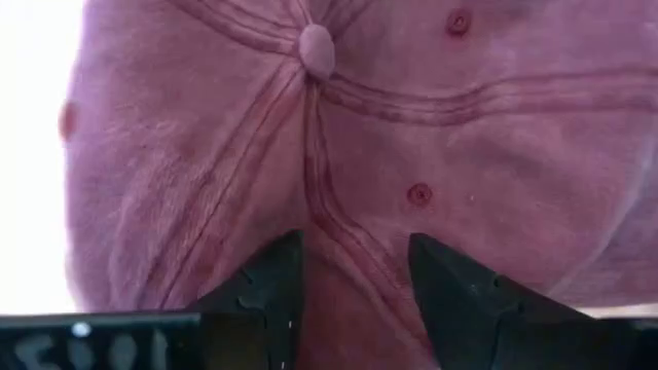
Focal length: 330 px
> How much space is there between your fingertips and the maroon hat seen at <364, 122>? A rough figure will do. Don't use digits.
Two inches.
